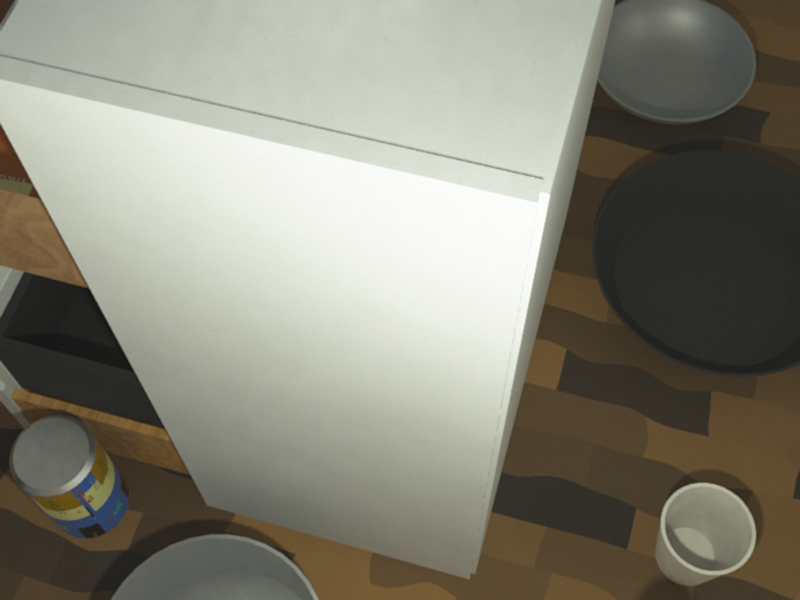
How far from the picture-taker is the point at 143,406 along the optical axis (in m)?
0.819

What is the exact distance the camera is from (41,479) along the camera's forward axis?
83.0 cm

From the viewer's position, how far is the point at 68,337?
0.883 meters

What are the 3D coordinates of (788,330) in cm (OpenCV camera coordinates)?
(35.9, 2.8, 101.4)

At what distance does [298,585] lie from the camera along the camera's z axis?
0.863m

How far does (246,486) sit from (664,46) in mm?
661

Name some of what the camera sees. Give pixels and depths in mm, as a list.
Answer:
- bowl (675, 60): 1166 mm

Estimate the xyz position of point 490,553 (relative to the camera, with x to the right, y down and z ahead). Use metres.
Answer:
(0.076, 0.213, 0.923)

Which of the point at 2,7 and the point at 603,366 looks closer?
the point at 2,7

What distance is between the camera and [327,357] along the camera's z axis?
1.947ft

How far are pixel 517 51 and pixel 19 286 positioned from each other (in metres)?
0.505

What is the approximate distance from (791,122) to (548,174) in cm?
80.5

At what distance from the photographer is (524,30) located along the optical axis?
452 mm

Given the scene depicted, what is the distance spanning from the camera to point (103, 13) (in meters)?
0.459

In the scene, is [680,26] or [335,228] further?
[680,26]

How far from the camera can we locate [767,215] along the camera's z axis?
3.517ft

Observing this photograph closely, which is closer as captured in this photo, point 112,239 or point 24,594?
point 112,239

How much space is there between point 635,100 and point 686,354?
29.2cm
